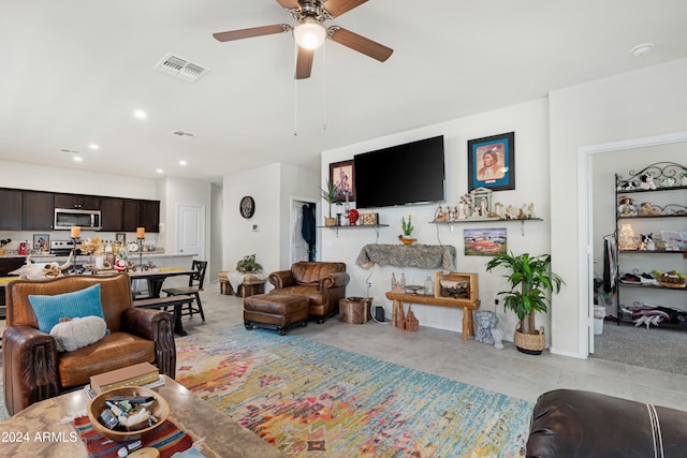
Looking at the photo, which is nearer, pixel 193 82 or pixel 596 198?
pixel 193 82

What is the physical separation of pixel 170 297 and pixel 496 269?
4.07m

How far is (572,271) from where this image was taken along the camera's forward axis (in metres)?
3.28

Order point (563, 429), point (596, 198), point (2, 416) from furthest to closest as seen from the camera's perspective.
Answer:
point (596, 198) → point (2, 416) → point (563, 429)

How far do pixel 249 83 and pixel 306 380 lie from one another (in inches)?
114

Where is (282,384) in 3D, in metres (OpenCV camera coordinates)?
(-0.50, 1.28, 2.61)

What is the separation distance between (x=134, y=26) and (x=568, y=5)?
10.2 ft

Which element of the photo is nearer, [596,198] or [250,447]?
[250,447]

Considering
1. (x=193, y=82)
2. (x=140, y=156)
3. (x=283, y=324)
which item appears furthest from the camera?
(x=140, y=156)

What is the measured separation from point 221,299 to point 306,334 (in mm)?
3066

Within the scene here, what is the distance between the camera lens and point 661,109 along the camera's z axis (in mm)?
2914

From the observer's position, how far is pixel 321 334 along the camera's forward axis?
4.04 meters

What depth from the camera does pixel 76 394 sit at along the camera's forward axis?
1.60m

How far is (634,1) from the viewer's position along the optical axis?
213 centimetres

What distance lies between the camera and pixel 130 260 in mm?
4871

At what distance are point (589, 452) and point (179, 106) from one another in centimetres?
443

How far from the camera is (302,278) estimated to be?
5.17m

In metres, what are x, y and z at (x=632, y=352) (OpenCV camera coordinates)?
(3.07, 1.31, 3.37)

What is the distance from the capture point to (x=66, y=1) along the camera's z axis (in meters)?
2.10

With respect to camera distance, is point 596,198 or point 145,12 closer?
point 145,12

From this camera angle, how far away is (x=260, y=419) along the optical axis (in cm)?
209

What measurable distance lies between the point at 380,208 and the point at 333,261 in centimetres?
132

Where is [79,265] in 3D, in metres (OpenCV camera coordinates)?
(-3.65, 0.51, 4.39)
